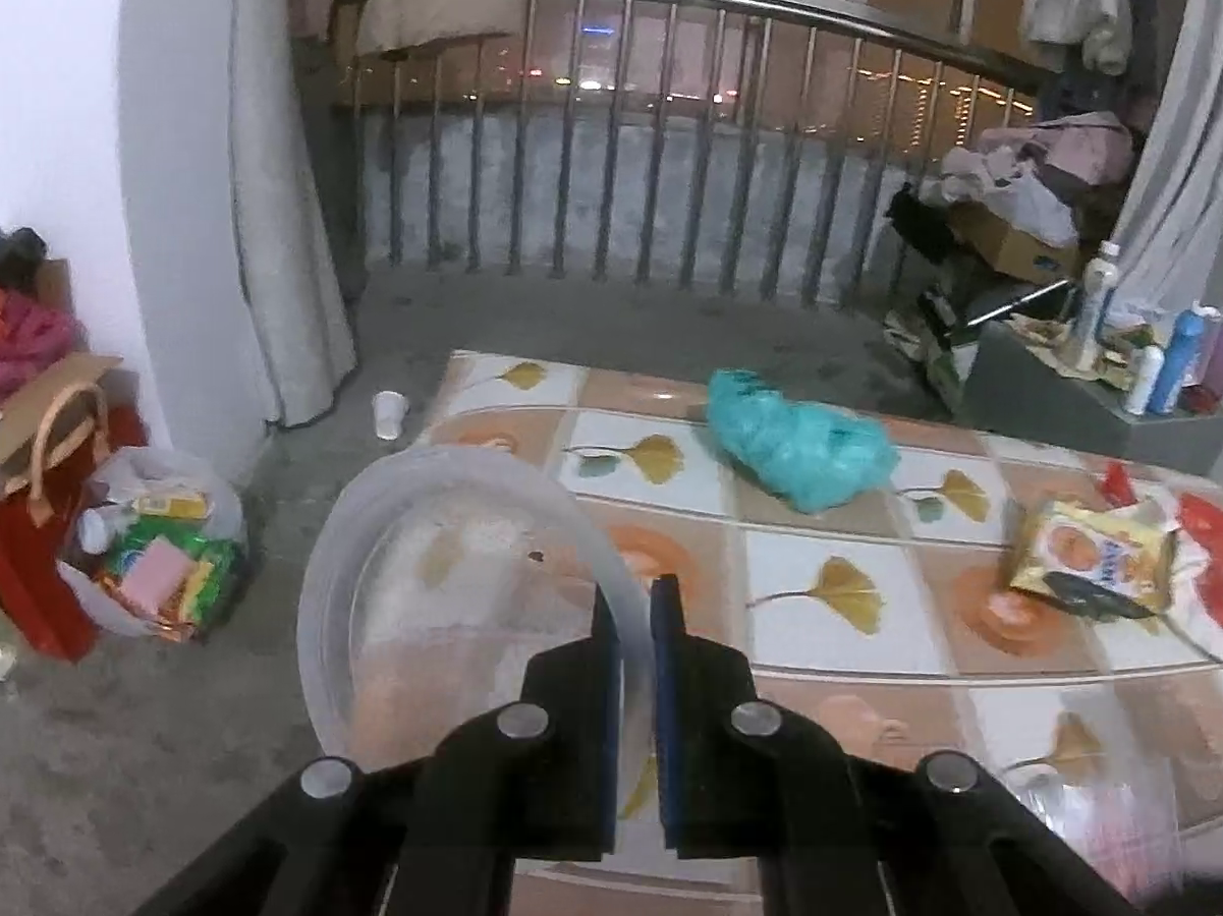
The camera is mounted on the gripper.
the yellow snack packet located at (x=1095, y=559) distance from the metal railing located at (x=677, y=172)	1.939 m
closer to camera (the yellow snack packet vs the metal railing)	the yellow snack packet
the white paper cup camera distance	1.110 m
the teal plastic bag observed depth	0.326 m
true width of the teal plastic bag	0.056 m
